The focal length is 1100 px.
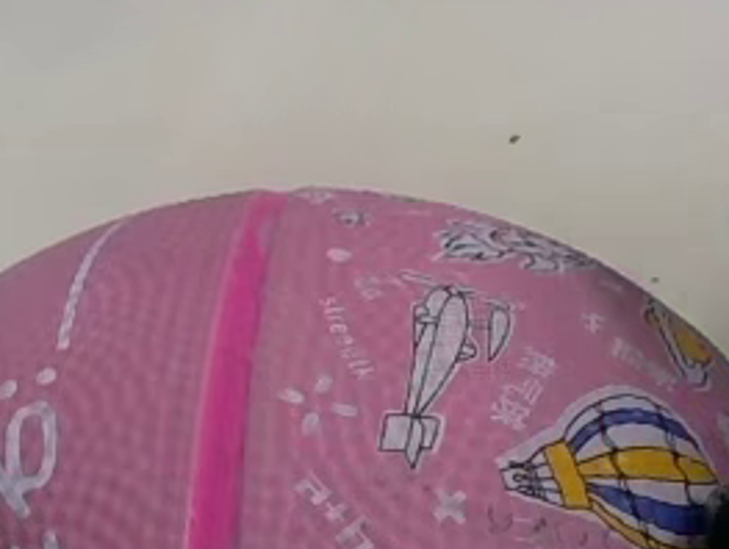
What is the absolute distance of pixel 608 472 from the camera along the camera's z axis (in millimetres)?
101

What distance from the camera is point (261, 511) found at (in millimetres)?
92

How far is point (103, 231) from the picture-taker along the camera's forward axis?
132 millimetres

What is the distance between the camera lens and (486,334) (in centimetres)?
11.0

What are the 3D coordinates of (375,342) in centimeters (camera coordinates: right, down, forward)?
(0.1, 0.7, 10.7)

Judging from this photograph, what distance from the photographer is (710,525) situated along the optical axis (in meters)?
0.10

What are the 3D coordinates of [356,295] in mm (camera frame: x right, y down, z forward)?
(-1, 2, 111)

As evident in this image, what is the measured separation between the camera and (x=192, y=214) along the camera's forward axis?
0.418 feet

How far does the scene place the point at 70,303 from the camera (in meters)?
0.12

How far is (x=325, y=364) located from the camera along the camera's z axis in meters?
0.10

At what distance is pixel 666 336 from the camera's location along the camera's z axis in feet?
0.40

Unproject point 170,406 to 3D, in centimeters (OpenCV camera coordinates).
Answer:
(-1.8, 1.2, 9.9)
